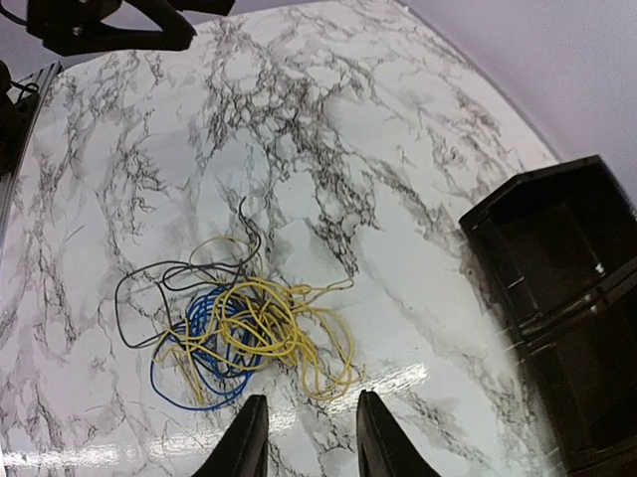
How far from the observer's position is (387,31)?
0.504m

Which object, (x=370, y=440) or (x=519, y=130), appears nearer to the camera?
(x=370, y=440)

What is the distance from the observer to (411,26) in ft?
1.705

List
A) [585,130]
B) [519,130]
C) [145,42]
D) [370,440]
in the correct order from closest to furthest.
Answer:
1. [370,440]
2. [145,42]
3. [585,130]
4. [519,130]

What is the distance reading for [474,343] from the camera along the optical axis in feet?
0.841

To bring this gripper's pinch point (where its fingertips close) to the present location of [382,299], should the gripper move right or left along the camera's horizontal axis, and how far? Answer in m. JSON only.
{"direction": "right", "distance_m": 0.059}

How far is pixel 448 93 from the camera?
0.417 m

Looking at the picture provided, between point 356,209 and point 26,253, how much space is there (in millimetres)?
371

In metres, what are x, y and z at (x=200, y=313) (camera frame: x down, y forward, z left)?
(0.064, 0.269, 0.091)

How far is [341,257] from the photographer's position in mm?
297

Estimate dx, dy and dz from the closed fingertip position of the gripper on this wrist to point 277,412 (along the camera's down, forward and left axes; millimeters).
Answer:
(80, 139, 26)

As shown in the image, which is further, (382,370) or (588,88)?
(588,88)

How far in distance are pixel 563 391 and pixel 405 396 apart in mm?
128

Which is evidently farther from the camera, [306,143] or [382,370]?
[306,143]

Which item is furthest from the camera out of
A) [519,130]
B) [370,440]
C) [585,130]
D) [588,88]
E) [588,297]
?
[519,130]

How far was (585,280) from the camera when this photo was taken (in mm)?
278

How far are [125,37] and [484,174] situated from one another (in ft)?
1.170

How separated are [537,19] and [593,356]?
0.418 meters

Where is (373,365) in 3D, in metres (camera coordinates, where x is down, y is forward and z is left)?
(0.100, 0.251, -0.049)

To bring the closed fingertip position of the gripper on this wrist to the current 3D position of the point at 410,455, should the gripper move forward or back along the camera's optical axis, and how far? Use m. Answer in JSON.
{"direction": "back", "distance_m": 0.032}

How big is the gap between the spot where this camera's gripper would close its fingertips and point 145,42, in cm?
18.4

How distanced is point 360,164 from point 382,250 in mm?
102

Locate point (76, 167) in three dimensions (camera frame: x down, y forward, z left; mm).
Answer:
(-87, 359, 296)

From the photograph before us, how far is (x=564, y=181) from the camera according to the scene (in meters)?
0.270

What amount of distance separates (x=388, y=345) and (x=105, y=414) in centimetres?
24.4

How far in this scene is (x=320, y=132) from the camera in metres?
0.373

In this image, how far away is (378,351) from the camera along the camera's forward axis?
0.842 feet
